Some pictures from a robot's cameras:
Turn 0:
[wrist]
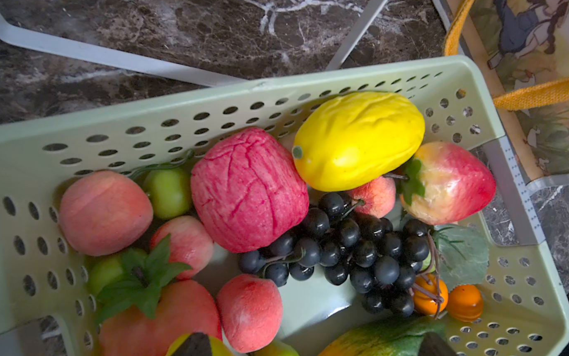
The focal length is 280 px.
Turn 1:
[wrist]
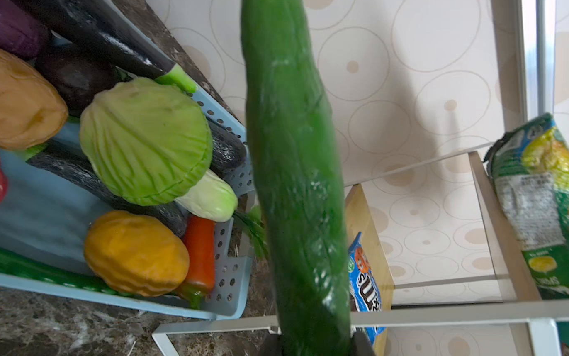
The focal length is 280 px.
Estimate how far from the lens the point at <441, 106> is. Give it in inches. The depth of the point at <441, 106> is 16.1 inches.
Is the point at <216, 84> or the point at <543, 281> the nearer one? From the camera's viewpoint, the closer of the point at <216, 84> and the point at <543, 281> is the point at <543, 281>.
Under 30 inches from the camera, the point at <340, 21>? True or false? true
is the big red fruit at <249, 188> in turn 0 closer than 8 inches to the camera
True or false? true
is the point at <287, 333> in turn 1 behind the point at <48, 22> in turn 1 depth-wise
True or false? false
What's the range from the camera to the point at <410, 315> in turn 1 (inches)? In camera coordinates, the point at <410, 315> in turn 1 has a depth of 6.5 inches.
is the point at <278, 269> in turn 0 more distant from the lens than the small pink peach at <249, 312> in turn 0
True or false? true
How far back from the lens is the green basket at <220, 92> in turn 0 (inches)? Seen from the camera, the green basket at <220, 92> in turn 0 lies at a depth of 5.4 inches.
